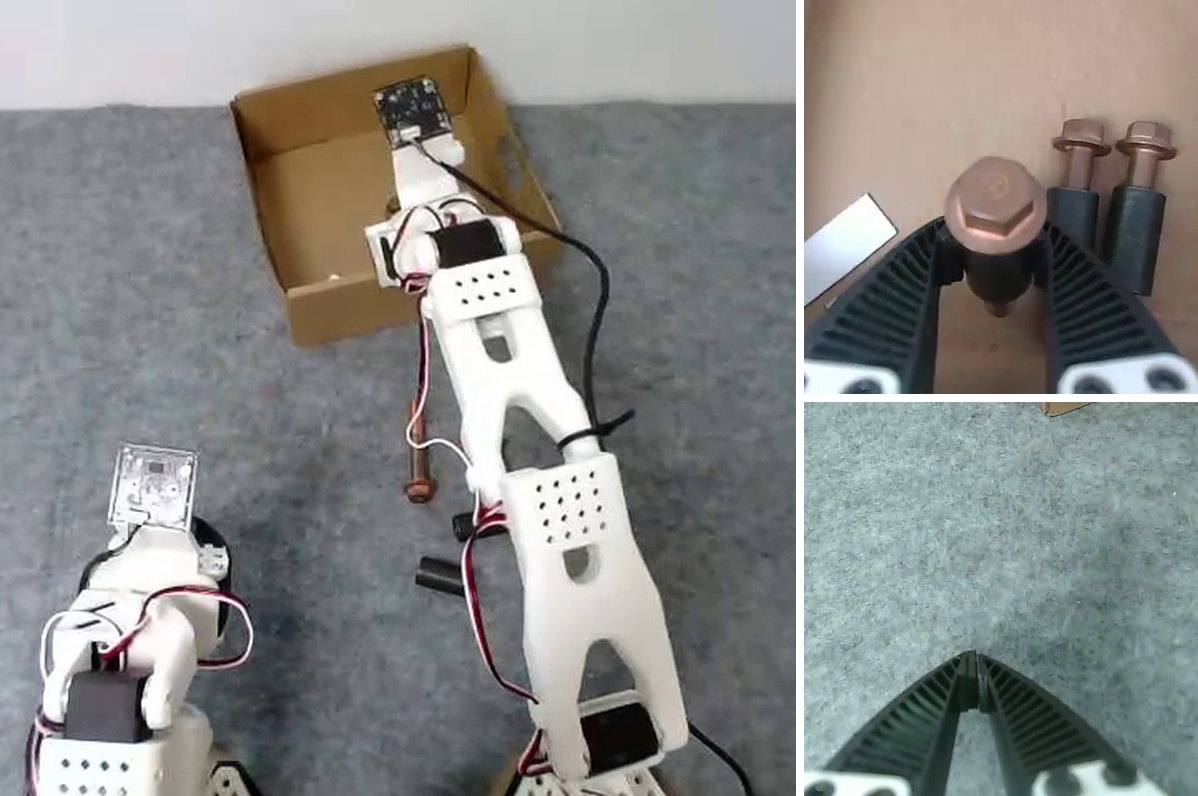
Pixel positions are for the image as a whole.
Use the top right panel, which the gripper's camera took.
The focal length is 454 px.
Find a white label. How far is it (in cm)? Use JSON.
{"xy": [821, 258], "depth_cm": 15.8}
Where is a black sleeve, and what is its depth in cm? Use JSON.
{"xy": [994, 280], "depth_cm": 11.7}
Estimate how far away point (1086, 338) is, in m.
0.088
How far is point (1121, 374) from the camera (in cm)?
7.5
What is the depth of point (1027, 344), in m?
0.155
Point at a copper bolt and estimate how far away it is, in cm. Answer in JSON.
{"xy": [994, 204], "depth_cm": 9.7}
